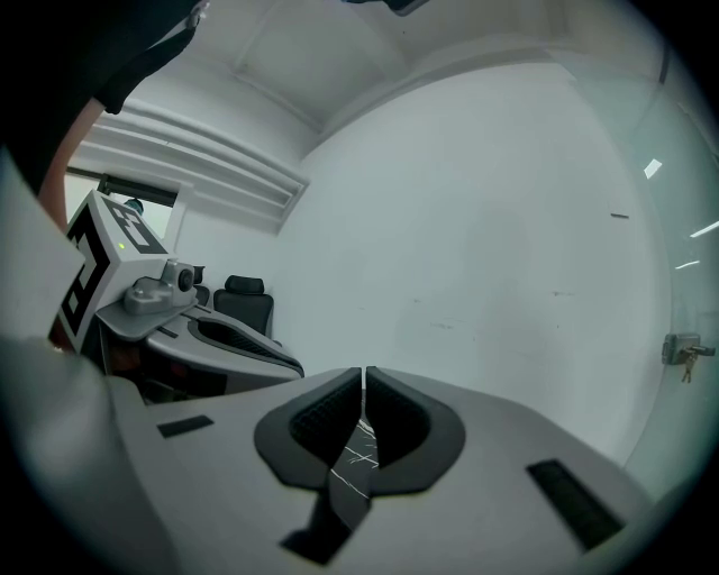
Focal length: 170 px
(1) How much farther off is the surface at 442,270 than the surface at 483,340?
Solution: 122 mm
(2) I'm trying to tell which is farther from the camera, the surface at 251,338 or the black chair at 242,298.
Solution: the black chair at 242,298
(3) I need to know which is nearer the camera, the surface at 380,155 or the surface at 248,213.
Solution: the surface at 380,155
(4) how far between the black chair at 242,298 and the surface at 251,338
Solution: 1446 mm
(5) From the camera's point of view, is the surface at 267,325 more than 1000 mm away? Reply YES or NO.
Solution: YES
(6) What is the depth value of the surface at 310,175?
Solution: 1318 mm
